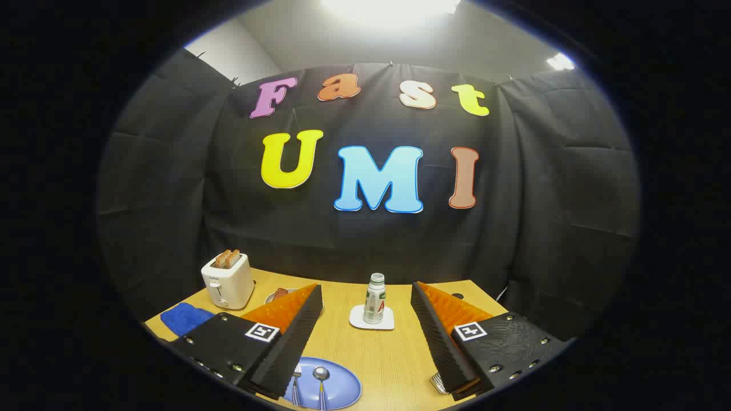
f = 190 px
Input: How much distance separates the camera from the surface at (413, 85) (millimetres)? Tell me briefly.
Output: The camera sees the surface at (413, 85) at a depth of 731 millimetres.
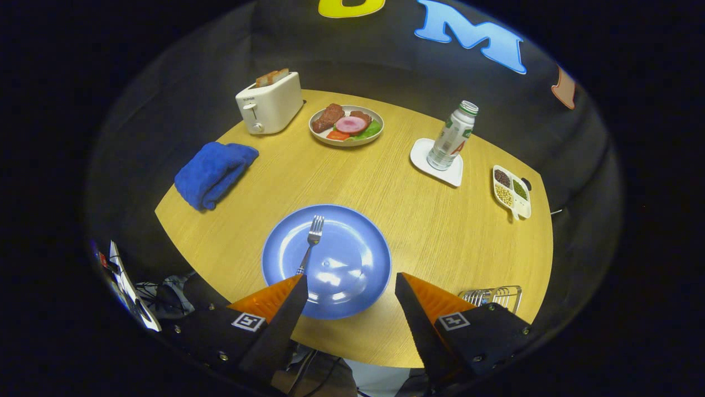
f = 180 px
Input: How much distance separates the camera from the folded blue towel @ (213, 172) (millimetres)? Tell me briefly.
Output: The camera sees the folded blue towel @ (213, 172) at a depth of 288 millimetres.
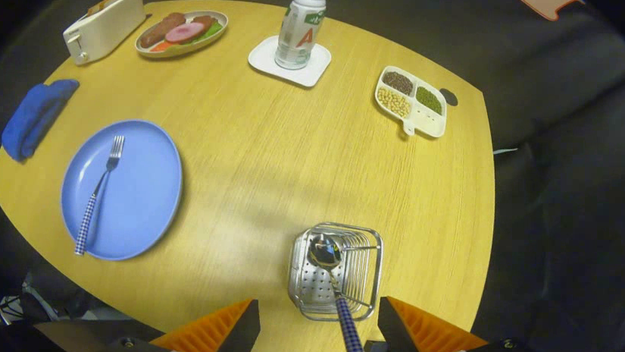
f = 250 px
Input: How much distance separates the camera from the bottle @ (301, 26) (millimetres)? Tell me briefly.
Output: The camera sees the bottle @ (301, 26) at a depth of 301 millimetres.
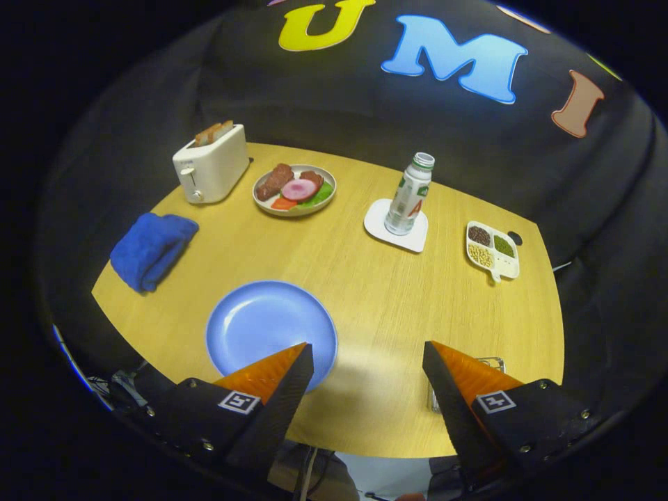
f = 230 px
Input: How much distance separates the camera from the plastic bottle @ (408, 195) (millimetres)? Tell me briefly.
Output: The camera sees the plastic bottle @ (408, 195) at a depth of 379 millimetres.
